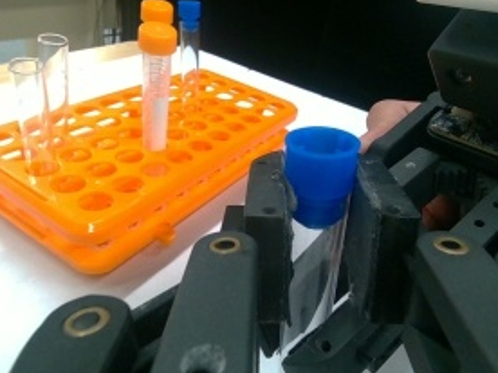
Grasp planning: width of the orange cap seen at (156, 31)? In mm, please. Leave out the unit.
19
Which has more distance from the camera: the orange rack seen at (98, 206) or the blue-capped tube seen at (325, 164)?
orange rack
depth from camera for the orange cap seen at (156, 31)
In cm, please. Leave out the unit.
21.3
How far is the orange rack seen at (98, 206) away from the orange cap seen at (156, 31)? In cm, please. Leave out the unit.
10.1
